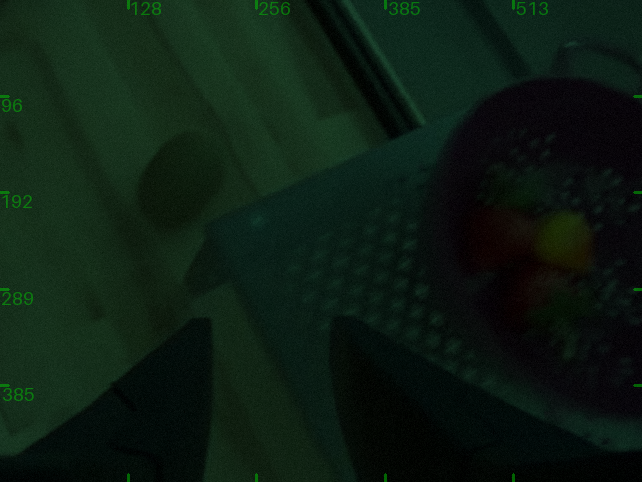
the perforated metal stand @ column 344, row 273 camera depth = 28.3 centimeters
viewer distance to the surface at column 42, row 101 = 39.0 centimeters
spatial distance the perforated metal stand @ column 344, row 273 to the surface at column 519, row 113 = 11.1 centimeters
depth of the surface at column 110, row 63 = 41.9 centimeters
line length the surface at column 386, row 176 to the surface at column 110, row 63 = 25.3 centimeters
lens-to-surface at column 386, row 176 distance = 30.8 centimeters
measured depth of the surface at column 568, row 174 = 30.7 centimeters
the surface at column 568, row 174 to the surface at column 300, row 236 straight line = 14.2 centimeters
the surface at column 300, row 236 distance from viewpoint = 28.0 centimeters
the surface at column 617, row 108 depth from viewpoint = 28.8 centimeters
